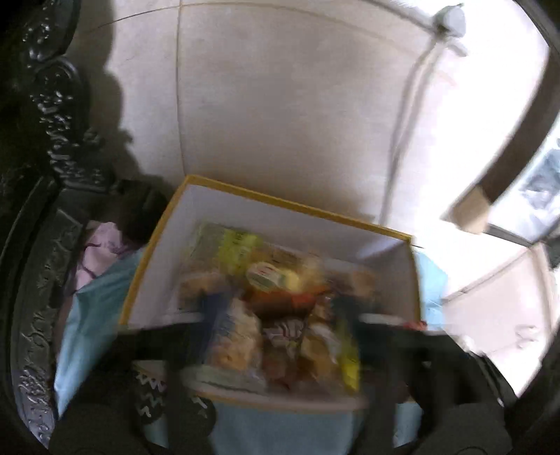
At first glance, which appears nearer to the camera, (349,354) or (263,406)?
(263,406)

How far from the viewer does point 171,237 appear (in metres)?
0.237

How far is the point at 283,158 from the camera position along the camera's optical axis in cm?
27.0

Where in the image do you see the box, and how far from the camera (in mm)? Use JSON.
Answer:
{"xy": [224, 196], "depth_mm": 268}

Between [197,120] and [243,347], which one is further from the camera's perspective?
[197,120]

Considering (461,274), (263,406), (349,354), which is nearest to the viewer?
(263,406)

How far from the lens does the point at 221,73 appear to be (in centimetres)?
17.8

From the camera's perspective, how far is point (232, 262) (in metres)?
0.285

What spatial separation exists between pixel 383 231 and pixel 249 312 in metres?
0.201

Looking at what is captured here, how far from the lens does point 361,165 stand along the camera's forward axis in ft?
0.880

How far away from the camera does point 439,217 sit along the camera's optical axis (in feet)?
1.110

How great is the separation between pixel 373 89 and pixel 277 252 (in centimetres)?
25.3

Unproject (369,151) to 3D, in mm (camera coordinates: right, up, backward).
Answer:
(115, 93, -248)

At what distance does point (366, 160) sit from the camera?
0.260m

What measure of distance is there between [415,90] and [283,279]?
264mm

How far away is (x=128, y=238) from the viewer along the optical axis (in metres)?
0.294

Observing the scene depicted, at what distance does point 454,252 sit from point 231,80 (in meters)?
0.646

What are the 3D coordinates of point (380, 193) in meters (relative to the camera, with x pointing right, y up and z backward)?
(0.157, 0.048, -0.305)
